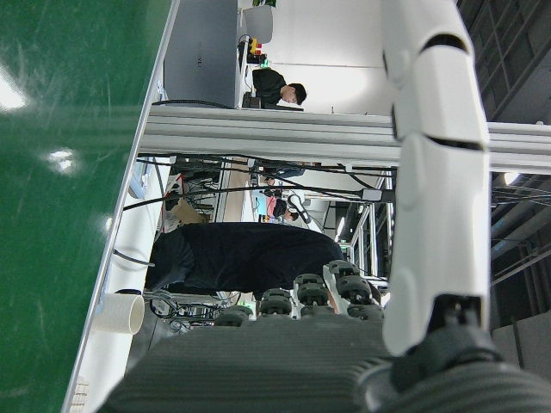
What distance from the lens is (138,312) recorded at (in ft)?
2.858

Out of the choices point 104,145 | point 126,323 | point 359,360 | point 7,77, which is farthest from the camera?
point 126,323

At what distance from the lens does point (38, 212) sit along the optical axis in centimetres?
22.3

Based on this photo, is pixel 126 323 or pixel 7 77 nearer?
pixel 7 77

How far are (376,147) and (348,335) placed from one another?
434 millimetres

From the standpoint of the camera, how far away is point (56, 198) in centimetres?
23.9

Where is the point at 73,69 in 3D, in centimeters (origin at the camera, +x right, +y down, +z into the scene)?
(-13.1, -9.0, 25.6)

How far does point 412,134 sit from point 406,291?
0.129 feet

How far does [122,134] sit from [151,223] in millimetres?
859

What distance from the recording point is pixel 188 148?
0.538 metres

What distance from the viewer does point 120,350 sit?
38.21 inches

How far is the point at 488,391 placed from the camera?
0.265 feet

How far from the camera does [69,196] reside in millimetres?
252

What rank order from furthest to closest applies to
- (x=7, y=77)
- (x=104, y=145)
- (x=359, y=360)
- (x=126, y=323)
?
(x=126, y=323) → (x=104, y=145) → (x=7, y=77) → (x=359, y=360)

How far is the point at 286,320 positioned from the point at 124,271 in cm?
93.4

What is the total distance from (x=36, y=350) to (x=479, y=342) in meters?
0.231

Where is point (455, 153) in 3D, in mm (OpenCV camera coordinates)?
(43, -13, 96)

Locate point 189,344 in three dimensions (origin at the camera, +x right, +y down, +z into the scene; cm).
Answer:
(-2.3, 3.5, 10.4)

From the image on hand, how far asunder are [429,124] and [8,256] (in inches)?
8.07

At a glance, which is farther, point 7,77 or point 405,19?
point 7,77

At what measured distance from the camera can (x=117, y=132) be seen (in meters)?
0.318

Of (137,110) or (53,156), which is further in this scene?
(137,110)

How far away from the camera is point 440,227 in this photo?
94 millimetres
